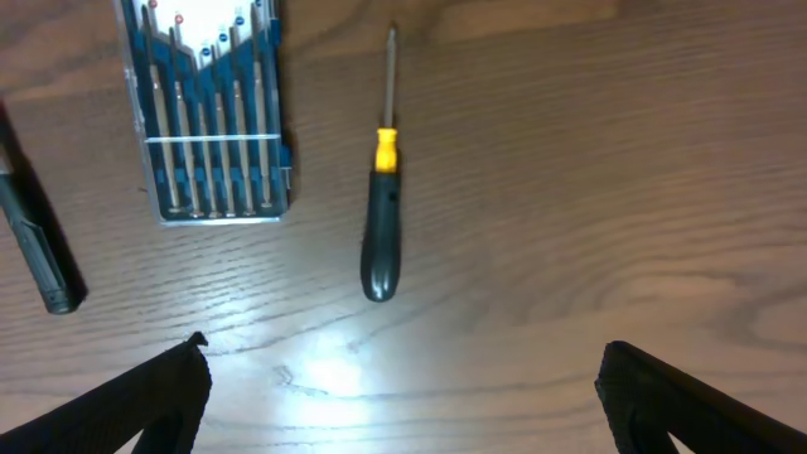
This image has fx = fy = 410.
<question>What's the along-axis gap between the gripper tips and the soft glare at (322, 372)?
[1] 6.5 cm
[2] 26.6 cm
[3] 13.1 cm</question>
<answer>[3] 13.1 cm</answer>
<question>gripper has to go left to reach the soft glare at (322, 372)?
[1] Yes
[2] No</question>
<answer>[1] Yes</answer>
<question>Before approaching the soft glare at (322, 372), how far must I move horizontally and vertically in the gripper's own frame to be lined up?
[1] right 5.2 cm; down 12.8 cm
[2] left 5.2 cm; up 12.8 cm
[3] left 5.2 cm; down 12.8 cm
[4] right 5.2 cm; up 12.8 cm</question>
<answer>[3] left 5.2 cm; down 12.8 cm</answer>
